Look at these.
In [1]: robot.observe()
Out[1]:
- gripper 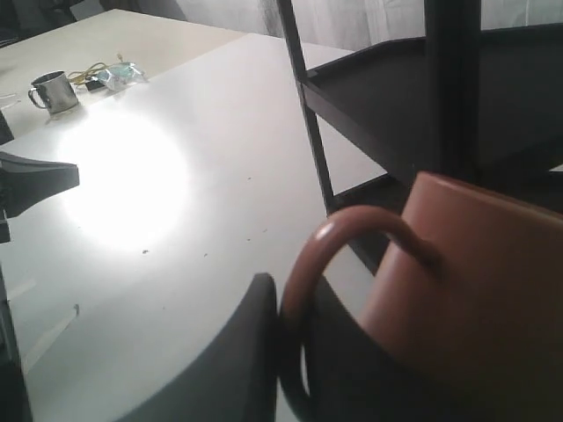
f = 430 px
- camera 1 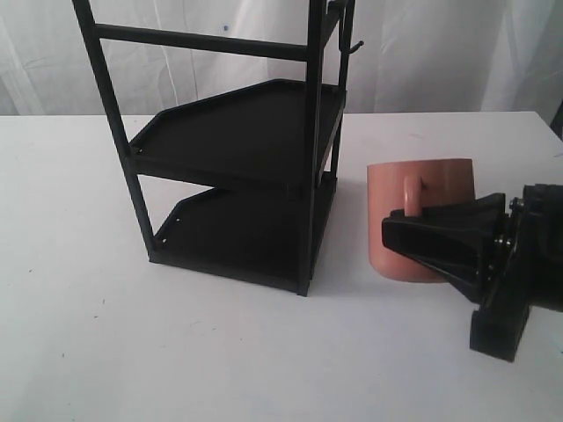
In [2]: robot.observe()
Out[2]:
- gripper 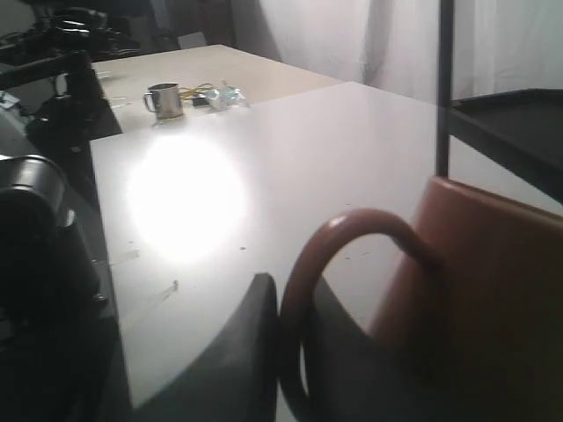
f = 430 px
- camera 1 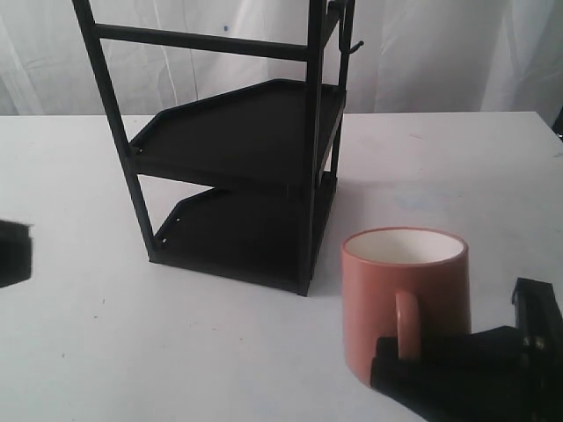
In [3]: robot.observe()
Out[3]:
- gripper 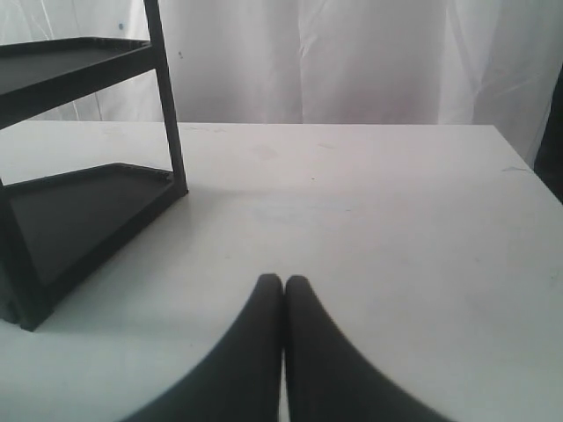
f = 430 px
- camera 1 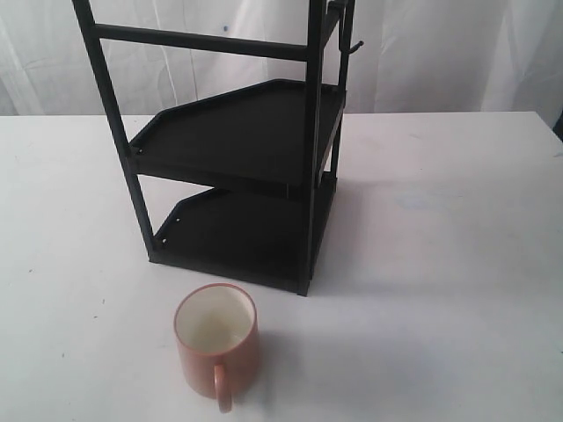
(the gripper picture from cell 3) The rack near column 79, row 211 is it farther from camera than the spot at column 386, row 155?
No
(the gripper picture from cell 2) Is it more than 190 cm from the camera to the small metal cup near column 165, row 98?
No
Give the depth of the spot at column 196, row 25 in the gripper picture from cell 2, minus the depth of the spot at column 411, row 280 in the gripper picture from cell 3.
322.4 cm
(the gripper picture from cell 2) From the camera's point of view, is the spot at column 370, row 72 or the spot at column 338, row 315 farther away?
The spot at column 370, row 72
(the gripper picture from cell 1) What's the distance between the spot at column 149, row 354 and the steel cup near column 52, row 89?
93.9 cm
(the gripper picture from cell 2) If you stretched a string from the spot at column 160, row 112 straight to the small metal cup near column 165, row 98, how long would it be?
4.0 cm
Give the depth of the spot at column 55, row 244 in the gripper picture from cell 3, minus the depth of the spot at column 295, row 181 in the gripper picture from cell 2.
-33.3 cm
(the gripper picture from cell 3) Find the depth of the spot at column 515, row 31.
71.5 cm
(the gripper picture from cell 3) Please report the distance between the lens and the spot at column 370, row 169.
56.6 cm
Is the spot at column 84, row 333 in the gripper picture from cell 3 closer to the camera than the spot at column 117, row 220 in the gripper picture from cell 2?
Yes
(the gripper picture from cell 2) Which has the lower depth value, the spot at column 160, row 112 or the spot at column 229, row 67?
The spot at column 160, row 112
